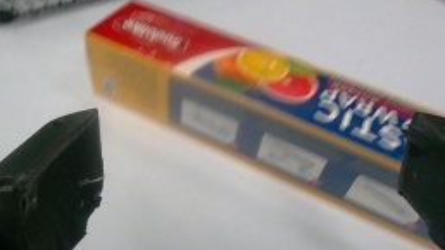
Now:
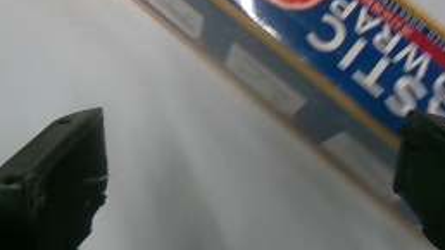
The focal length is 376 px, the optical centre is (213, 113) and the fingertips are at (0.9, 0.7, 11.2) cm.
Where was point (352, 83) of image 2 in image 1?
[352, 137]
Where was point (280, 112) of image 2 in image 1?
[307, 182]
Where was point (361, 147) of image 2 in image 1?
[375, 183]
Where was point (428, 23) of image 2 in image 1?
[385, 94]
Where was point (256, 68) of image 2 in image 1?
[283, 148]
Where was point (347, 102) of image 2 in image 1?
[355, 147]
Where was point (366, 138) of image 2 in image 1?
[377, 173]
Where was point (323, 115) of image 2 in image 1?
[340, 167]
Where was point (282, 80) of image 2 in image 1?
[305, 150]
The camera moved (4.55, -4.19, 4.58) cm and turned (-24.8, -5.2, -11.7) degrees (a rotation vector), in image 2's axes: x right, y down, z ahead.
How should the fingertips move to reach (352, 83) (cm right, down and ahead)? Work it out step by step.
In image 1: (352, 137)
Lens distortion: small
With the camera's turn undone = (352, 137) rotated by (24.8, 5.2, 11.7) degrees = (410, 2)
Disparity in y = 2 - 83 = -81 px
Pixels from centre = 2 - 113 = -111 px
Depth = (focal length * move down - pixels from centre * move ahead) / disparity = (376 * (-4.19) - (-111) * 4.58) / (-81) = (-1575.44 - (-508.38)) / (-81) = -1067.06 / (-81) = 13.2 cm
Right of the camera = (x - centre x) * depth / focal length = (352 - 213) * 13.2 / 376 = 4.9 cm
Down from the camera = (y - centre y) * depth / focal length = (83 - 113) * 13.2 / 376 = -1.1 cm
Offset = (right, down, depth) - fingertips = (4.9, -1.1, 13.2) - (0.9, 0.7, 11.2) = (4.0, -1.8, 2.0) cm
Is that point where the fingertips would close? no
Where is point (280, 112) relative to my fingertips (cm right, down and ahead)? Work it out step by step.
In image 1: (307, 182)
Lens distortion: small
With the camera's turn undone = (307, 182) rotated by (24.8, 5.2, 11.7) degrees = (345, 39)
Disparity in y = 39 - 112 = -73 px
Pixels from centre = 39 - 113 = -74 px
Depth = (focal length * move down - pixels from centre * move ahead) / disparity = (376 * (-4.19) - (-74) * 4.58) / (-73) = (-1575.44 - (-338.92)) / (-73) = -1236.52 / (-73) = 16.9 cm
Right of the camera = (x - centre x) * depth / focal length = (280 - 213) * 16.9 / 376 = 3.0 cm
Down from the camera = (y - centre y) * depth / focal length = (112 - 113) * 16.9 / 376 = 0.0 cm
Offset = (right, down, depth) - fingertips = (3.0, 0.0, 16.9) - (0.9, 0.7, 11.2) = (2.1, -0.7, 5.7) cm
Is that point where the fingertips would close? no
